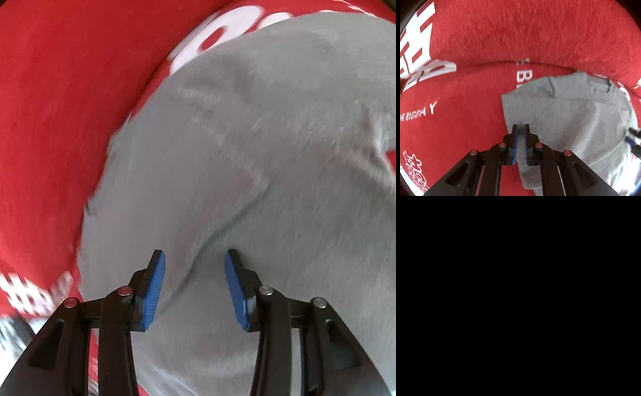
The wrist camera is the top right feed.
**Question:** distance camera the grey garment at pixel (573,120)
1: 4.9 cm
2: 8.5 cm
3: 14.6 cm
4: 2.8 cm
**Answer:** 3: 14.6 cm

**Question:** is the spot at pixel (577,77) behind the spot at pixel (465,135) depth-wise
1: Yes
2: No
**Answer:** 1: Yes

**Question:** Camera-to-spot at pixel (465,98) range?
1: 65.5 cm
2: 32.8 cm
3: 16.5 cm
**Answer:** 3: 16.5 cm

